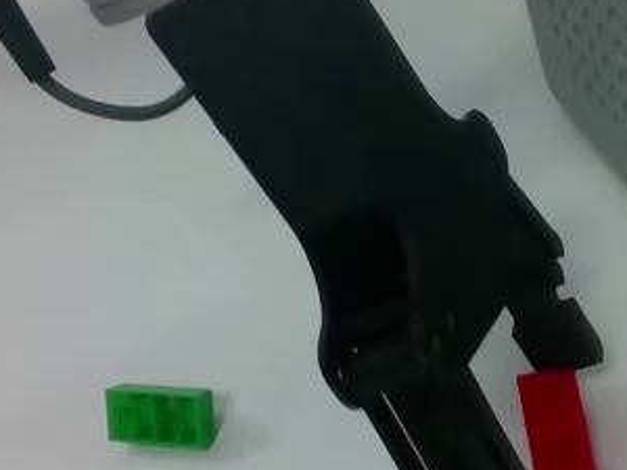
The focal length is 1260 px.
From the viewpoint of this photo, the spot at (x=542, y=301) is 33cm away.
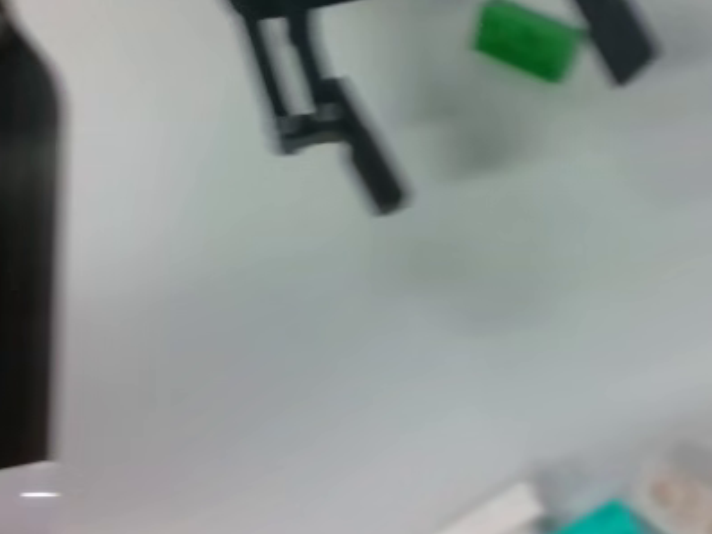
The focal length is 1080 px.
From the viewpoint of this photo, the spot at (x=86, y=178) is 37cm away.
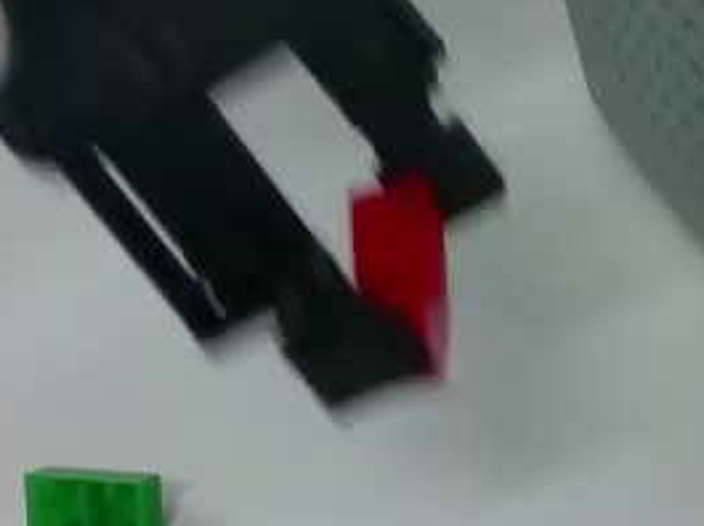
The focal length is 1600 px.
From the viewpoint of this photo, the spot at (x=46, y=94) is 28cm away.
